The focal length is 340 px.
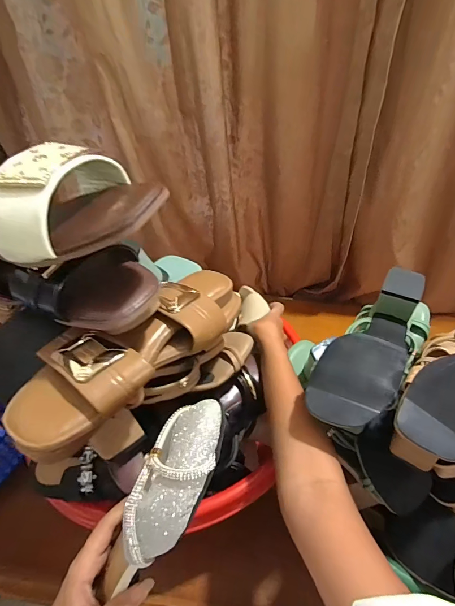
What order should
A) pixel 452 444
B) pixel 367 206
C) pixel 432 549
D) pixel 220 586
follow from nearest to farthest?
pixel 452 444
pixel 432 549
pixel 220 586
pixel 367 206

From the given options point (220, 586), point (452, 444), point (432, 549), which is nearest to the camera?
point (452, 444)

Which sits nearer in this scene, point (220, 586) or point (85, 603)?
point (85, 603)

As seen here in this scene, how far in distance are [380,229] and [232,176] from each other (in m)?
0.357

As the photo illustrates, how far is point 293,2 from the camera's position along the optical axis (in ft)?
1.888

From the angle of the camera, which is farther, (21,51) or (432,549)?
(21,51)

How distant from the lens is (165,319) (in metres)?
0.354

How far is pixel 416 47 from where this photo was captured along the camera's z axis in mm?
551

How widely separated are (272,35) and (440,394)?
61.9 centimetres

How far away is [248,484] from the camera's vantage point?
431mm

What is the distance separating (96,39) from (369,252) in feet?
2.209

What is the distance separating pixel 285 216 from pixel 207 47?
36.4cm

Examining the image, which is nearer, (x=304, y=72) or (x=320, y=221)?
(x=304, y=72)

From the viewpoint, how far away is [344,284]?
984 millimetres

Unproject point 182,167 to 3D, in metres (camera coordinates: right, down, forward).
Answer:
(-0.090, -0.294, 0.843)

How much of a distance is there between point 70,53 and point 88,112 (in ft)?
0.323

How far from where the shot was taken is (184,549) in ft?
1.776

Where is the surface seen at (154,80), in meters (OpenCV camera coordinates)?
(-0.126, -0.407, 0.732)

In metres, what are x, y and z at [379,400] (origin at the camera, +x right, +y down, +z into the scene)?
(0.154, 0.100, 0.317)

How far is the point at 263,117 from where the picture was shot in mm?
721

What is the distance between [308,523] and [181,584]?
37.7 centimetres

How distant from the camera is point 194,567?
527 mm

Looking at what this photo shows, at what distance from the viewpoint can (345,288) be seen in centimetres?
98.4
